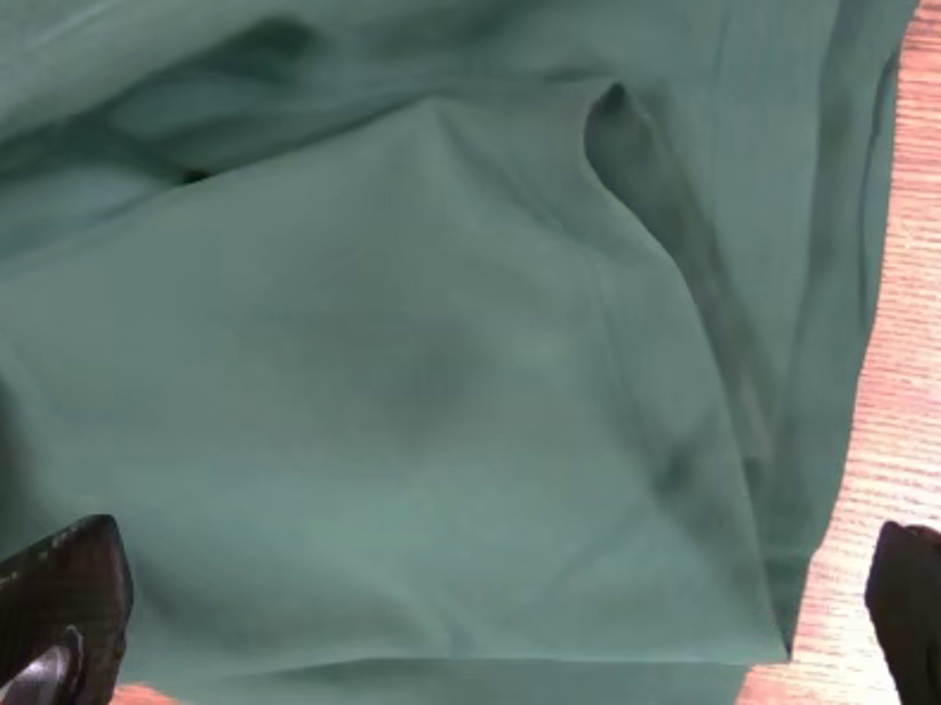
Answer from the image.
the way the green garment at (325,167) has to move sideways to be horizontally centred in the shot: right.
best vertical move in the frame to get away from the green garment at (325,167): down
